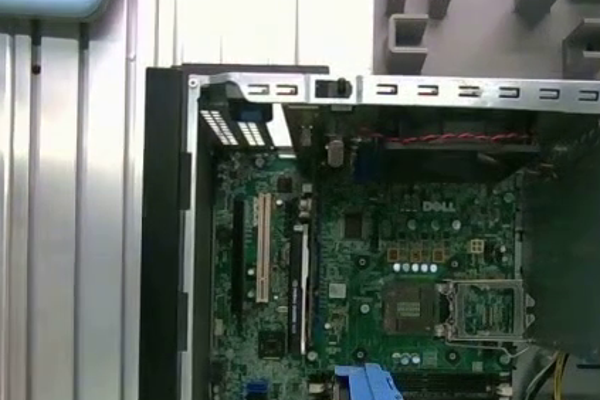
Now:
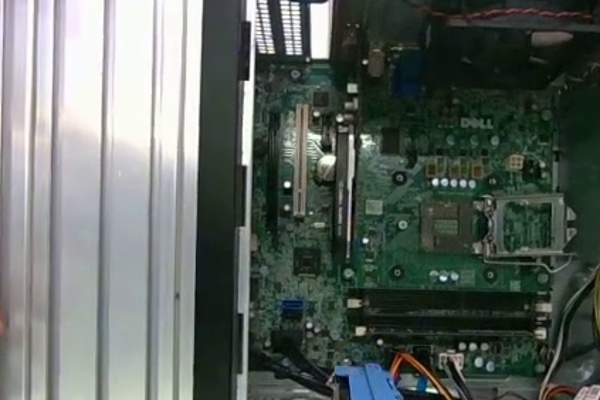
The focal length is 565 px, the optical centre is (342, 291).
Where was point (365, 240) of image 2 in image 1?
[328, 323]
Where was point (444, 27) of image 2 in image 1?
[383, 148]
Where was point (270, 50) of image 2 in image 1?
[232, 142]
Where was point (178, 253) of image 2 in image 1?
hidden
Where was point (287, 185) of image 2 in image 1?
[250, 271]
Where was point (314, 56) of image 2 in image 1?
[277, 144]
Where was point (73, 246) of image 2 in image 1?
[48, 326]
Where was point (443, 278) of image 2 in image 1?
[405, 361]
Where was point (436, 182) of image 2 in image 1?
[397, 266]
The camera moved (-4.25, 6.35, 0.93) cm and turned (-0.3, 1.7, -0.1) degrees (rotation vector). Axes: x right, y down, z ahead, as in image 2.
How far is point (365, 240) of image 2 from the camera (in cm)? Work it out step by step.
Same point in image 1: (328, 323)
Lens distortion: small
Corrected for the turn = (328, 323) rotated by (0.3, -1.7, 0.1) degrees = (311, 320)
Shift in y = 320 - 240 = 80 px
Pixels from centre = 320 - 291 = 29 px
Depth = (focal length × move down - pixels from centre × move ahead) / shift = (565 × 6.35 - 29 × 0.93) / 80 = (3587.75 - 26.97) / 80 = 3560.78 / 80 = 44.5 cm
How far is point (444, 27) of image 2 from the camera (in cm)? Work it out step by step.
Same point in image 1: (383, 148)
Lens distortion: small
Corrected for the turn = (383, 148) rotated by (0.3, -1.7, 0.1) degrees = (366, 145)
Shift in y = 145 - 27 = 118 px
Pixels from centre = 145 - 291 = -146 px
Depth = (focal length × move down - pixels from centre × move ahead) / shift = (565 × 6.35 - (-146) × 0.93) / 118 = (3587.75 - (-135.78)) / 118 = 3723.53 / 118 = 31.6 cm
